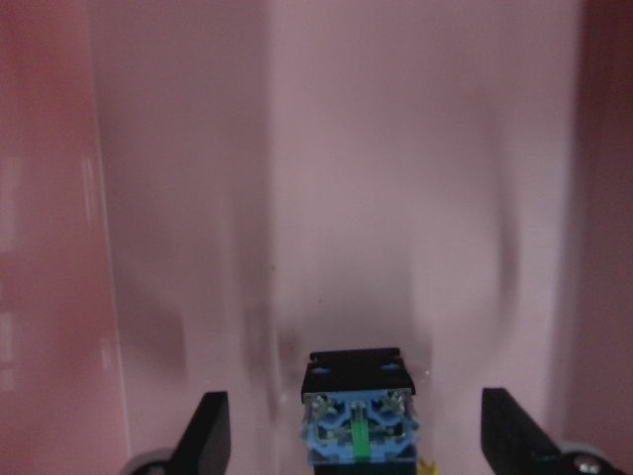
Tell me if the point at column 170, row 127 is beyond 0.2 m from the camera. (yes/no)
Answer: No
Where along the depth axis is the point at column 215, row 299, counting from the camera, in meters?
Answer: 0.162 m
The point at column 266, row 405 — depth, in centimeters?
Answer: 16.9 cm
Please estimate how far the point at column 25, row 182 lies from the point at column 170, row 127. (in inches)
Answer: 1.8 in
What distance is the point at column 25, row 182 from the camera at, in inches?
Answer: 4.9 in
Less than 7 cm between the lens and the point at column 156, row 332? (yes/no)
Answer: No
